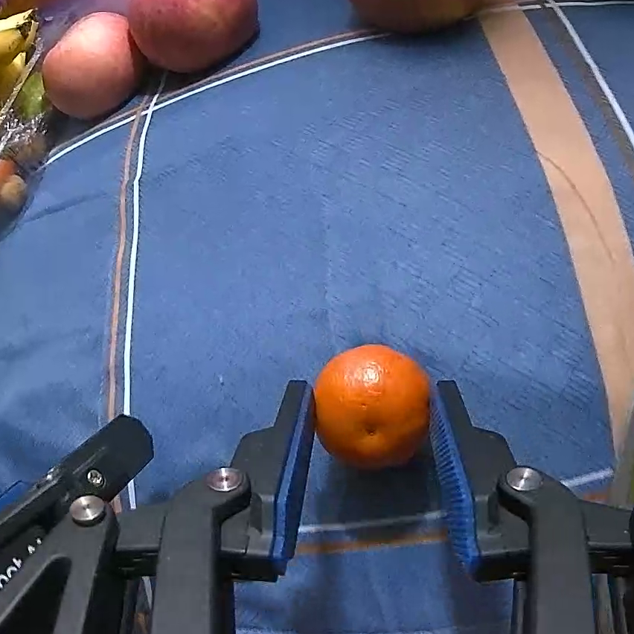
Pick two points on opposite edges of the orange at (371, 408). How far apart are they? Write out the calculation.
Actual span ≈ 3.6 cm
Edge pixels: (371, 344), (371, 469)
Span in pixels = 469 - 344 = 125 px
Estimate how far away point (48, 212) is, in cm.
23.6
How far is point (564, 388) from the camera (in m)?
0.143
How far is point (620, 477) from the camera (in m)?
0.104
